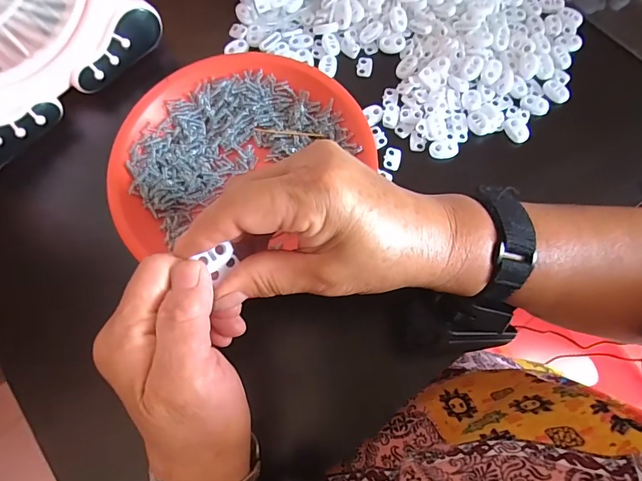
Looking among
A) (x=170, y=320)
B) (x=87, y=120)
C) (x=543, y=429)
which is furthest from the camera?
(x=87, y=120)

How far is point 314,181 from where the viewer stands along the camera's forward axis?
172 millimetres

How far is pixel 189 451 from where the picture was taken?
0.18m

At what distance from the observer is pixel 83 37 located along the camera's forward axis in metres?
0.32

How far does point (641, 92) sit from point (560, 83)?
59mm

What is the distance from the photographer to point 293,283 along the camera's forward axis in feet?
0.65

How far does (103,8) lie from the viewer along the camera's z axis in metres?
0.32

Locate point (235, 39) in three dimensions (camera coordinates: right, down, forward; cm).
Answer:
(-7.6, -17.9, 36.2)

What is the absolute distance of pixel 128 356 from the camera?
173 millimetres

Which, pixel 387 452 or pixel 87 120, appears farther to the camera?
pixel 87 120

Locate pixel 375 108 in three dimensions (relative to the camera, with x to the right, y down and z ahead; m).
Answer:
(0.046, -0.109, 0.339)

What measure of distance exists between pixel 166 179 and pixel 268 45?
14.9 cm

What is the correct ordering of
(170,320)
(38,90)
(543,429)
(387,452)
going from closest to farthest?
(170,320) → (543,429) → (387,452) → (38,90)

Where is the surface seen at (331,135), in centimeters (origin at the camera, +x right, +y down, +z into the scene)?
(0.8, -8.3, 32.2)

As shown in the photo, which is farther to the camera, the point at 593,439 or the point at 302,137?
the point at 302,137

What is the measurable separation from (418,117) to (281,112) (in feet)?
0.37

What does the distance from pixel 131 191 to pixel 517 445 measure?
0.967 feet

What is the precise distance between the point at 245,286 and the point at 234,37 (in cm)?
26.2

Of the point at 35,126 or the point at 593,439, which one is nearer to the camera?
the point at 593,439

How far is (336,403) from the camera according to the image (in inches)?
16.13

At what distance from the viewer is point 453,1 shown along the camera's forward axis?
0.35 metres

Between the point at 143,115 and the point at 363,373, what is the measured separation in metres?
0.31

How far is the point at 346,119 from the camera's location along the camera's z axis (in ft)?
1.04
